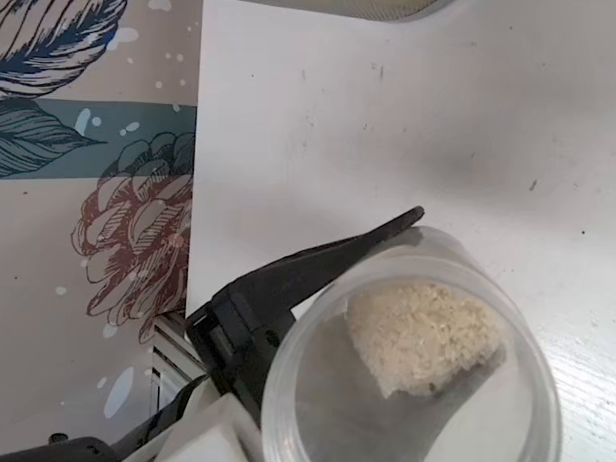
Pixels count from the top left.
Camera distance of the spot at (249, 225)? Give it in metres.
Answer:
0.599
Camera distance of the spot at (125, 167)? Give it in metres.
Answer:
0.703
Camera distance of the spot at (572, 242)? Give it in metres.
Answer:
0.325
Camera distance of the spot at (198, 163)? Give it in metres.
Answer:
0.665
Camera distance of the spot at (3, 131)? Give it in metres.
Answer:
0.613
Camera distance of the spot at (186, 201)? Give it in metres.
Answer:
0.766
